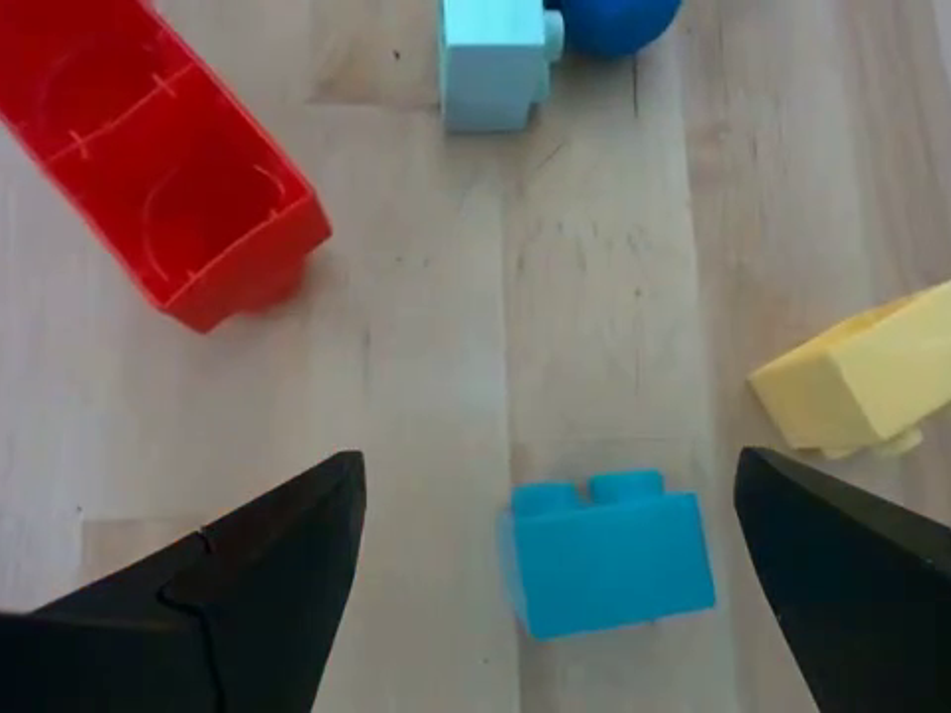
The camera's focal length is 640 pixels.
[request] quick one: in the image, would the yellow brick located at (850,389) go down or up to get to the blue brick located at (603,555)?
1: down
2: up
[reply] 1
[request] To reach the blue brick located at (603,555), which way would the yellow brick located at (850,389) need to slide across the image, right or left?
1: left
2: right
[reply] 1
